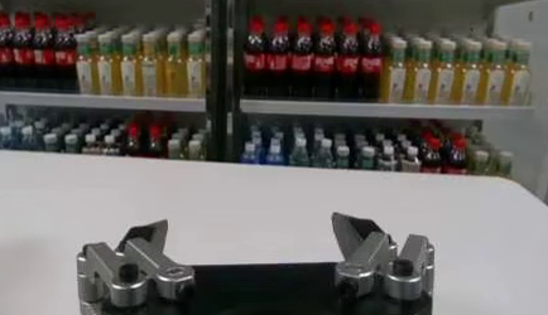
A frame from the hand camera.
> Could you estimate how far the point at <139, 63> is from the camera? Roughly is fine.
1.29 meters.
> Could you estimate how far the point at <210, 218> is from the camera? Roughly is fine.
0.46 meters.
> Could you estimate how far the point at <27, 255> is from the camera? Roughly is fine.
0.38 meters.
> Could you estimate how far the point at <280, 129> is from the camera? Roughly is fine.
1.52 meters.
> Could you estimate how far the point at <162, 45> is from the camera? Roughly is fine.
1.31 meters.
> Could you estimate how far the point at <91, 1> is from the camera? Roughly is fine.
1.49 meters.
